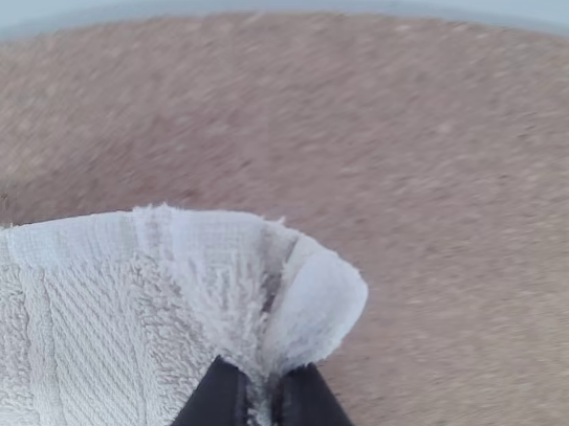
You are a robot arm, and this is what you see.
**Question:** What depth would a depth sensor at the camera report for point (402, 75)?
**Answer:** about 11.5 centimetres

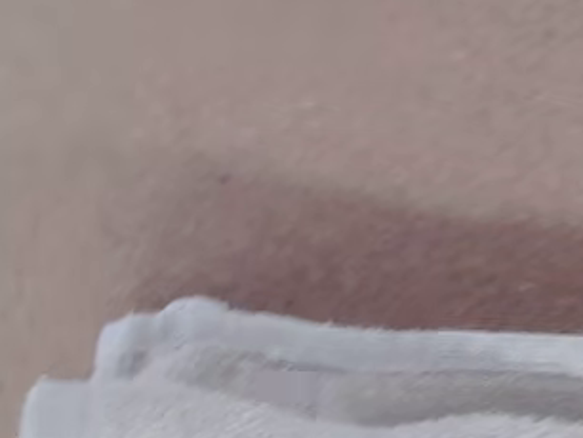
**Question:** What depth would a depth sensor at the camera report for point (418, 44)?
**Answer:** about 28.3 centimetres

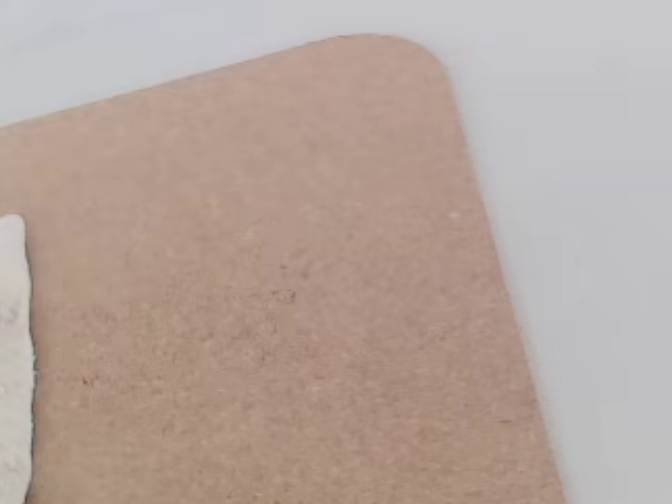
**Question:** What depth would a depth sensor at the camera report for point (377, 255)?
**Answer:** about 35.0 centimetres

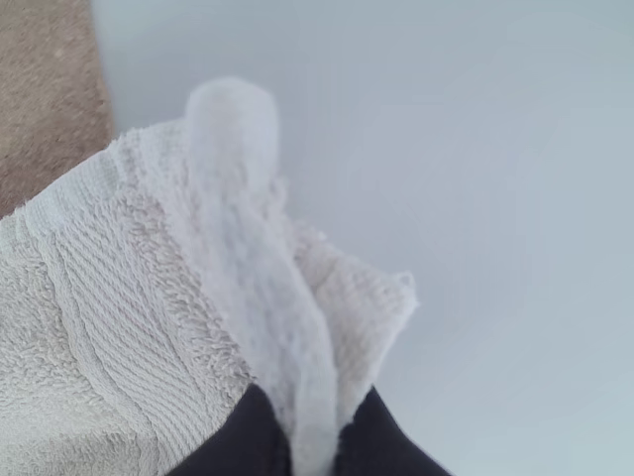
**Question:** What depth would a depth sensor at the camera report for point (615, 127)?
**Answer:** about 11.1 centimetres

